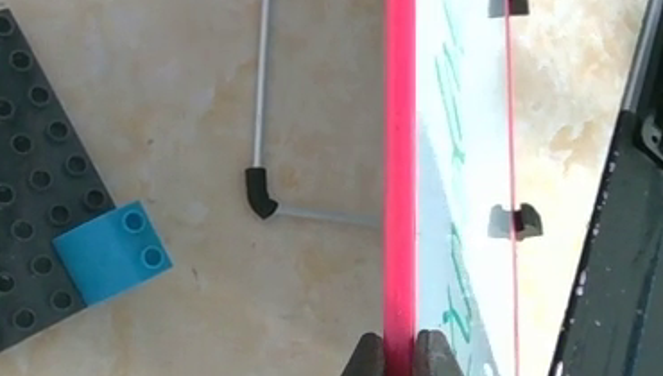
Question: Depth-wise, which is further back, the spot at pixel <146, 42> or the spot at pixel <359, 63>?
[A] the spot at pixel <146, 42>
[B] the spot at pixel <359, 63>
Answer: B

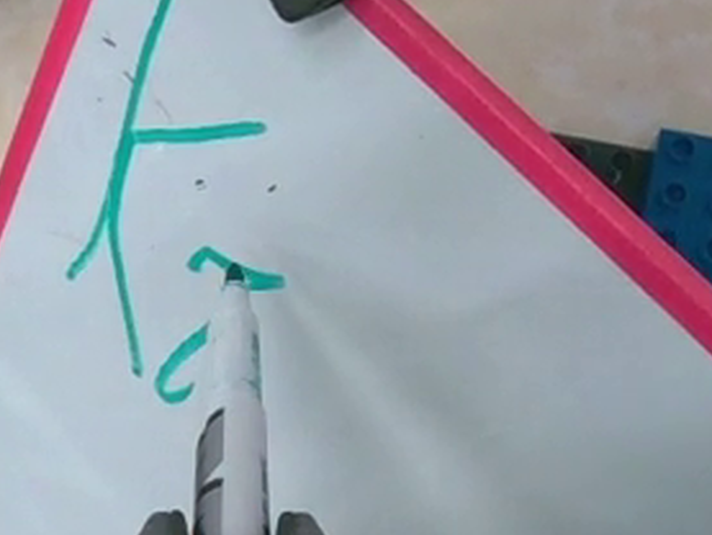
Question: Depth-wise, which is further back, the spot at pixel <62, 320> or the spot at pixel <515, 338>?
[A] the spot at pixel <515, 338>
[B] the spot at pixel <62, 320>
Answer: B

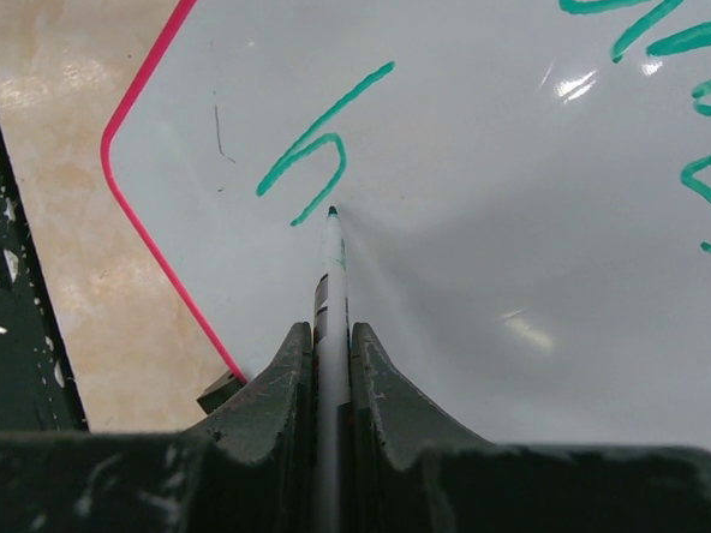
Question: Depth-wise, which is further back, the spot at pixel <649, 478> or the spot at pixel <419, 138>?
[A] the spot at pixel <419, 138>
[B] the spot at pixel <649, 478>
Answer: A

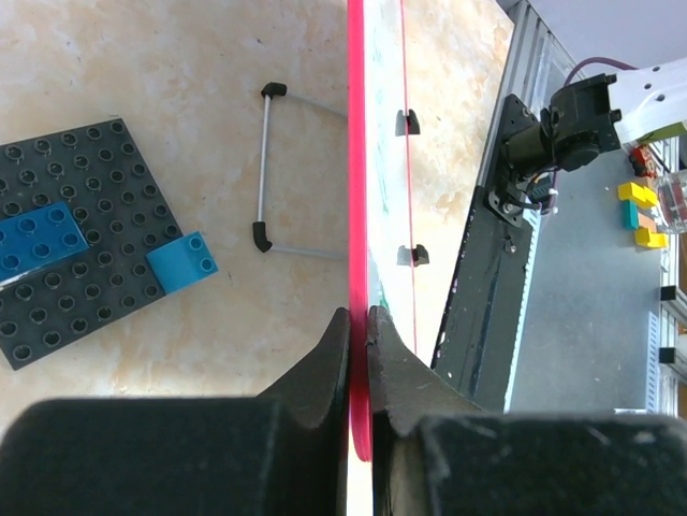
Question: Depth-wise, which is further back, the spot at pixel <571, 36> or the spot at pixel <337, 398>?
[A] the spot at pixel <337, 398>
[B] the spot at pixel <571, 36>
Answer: B

